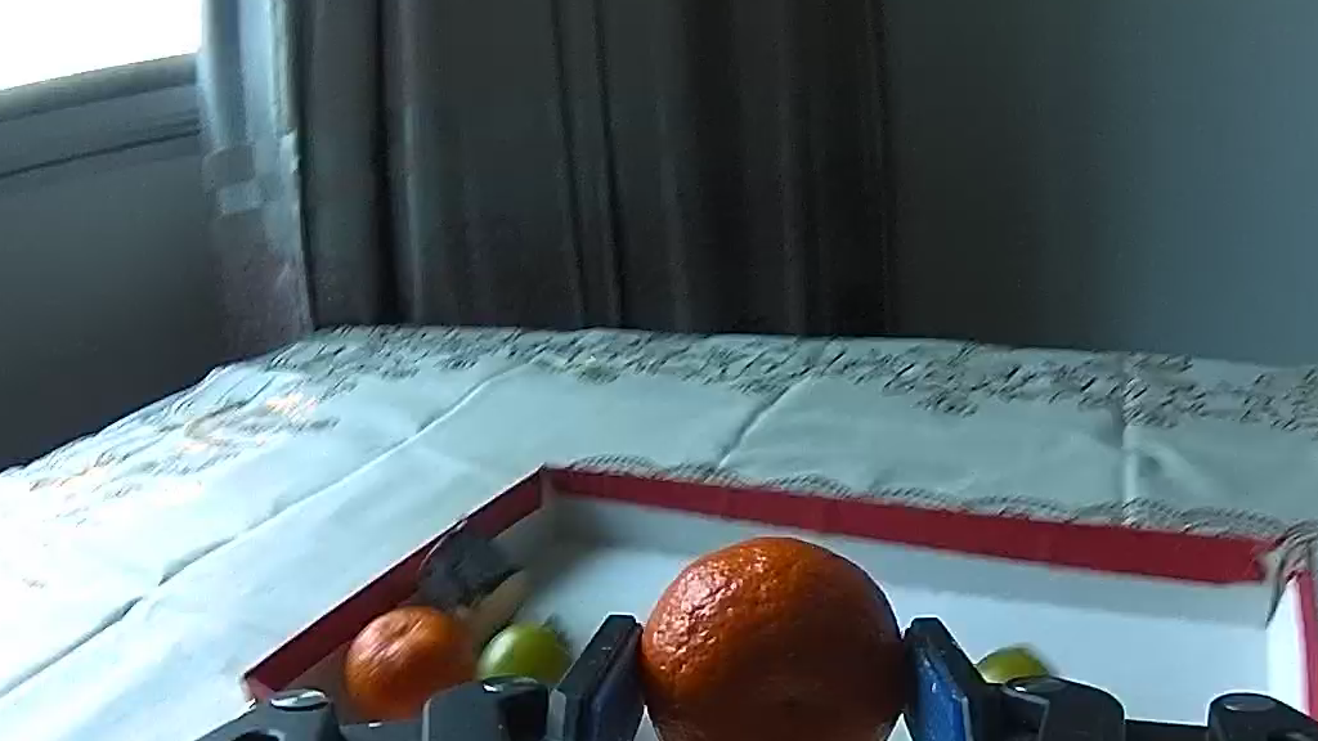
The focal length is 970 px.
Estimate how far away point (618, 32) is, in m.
1.006
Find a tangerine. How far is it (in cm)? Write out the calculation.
Pixel: (770, 651)
Edge pixels: (649, 710), (896, 628)
Apparent span = sqrt((896 - 649)**2 + (710 - 628)**2) = 260 px
Actual span ~ 3.4 cm
Distance from the camera = focal length * actual span / apparent span = 970 * 3.4 / 260 = 12.7 cm
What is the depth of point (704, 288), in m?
1.188
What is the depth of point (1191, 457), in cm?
47.4
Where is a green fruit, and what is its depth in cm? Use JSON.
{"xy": [520, 651], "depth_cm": 28.9}
